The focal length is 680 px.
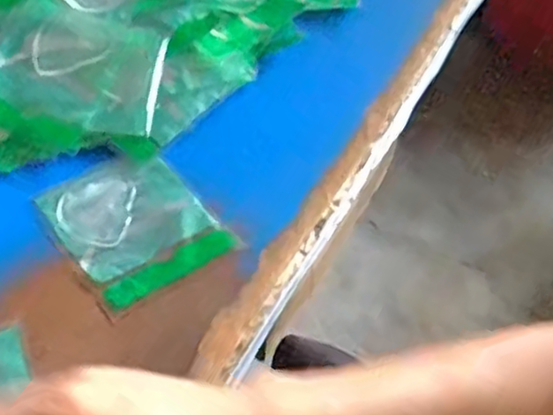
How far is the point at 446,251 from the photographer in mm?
1449

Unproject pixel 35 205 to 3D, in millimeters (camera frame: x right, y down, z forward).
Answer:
(-188, -2, 539)

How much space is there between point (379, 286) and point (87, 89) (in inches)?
36.24

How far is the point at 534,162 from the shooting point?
5.047 ft

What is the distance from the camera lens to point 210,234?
0.52 meters

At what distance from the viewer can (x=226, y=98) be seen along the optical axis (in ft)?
2.01

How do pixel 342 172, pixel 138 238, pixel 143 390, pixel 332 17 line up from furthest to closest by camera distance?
1. pixel 332 17
2. pixel 342 172
3. pixel 138 238
4. pixel 143 390

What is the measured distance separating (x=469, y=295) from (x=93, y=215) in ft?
3.42

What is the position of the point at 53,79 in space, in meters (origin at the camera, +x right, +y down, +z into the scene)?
(-0.190, -0.108, 0.587)

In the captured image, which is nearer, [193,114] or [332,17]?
[193,114]

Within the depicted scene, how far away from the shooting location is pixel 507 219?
1.49m

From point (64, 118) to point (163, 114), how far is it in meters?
0.08

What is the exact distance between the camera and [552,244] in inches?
58.69

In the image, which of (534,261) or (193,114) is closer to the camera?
(193,114)

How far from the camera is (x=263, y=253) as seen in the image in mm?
513

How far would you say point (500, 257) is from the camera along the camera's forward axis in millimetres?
1512

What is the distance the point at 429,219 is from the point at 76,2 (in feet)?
3.33

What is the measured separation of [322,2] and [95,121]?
0.898 feet

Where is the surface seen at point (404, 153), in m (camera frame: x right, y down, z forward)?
(0.281, -0.119, 1.481)

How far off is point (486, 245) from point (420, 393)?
1.22 meters

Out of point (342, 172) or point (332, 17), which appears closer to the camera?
point (342, 172)

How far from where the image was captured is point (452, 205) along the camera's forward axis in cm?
149.0

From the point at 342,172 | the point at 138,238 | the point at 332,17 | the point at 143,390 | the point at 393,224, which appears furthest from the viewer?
the point at 393,224
